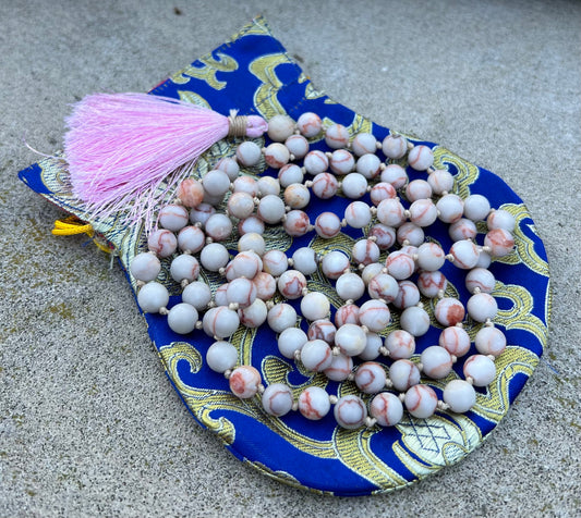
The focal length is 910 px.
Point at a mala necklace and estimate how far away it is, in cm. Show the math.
Position in the image: (352, 283)
Edge pixels: (159, 218), (503, 335)
Apparent size = √((503 − 159)² + (335 − 218)²) = 363 px
True size ≈ 9.4 cm
Distance = focal length × true size ÷ apparent size = 910 × 9.4 ÷ 363 = 23.6 cm
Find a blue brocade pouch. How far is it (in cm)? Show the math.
Position in the image: (299, 436)
Edge pixels: (168, 79), (451, 463)
Apparent size = √((451 − 168)² + (463 − 79)²) = 477 px
True size ≈ 12.0 cm
Distance = focal length × true size ÷ apparent size = 910 × 12.0 ÷ 477 = 22.9 cm
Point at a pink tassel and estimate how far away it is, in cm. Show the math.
Position in the image: (141, 148)
Edge pixels: (69, 170), (261, 118)
Apparent size = √((261 − 69)² + (170 − 118)²) = 199 px
True size ≈ 5.7 cm
Distance = focal length × true size ÷ apparent size = 910 × 5.7 ÷ 199 = 26.1 cm
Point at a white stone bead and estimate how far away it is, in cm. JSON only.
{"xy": [459, 396], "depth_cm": 21.8}
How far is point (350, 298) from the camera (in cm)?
23.4
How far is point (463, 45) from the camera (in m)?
0.32
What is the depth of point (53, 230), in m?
0.25
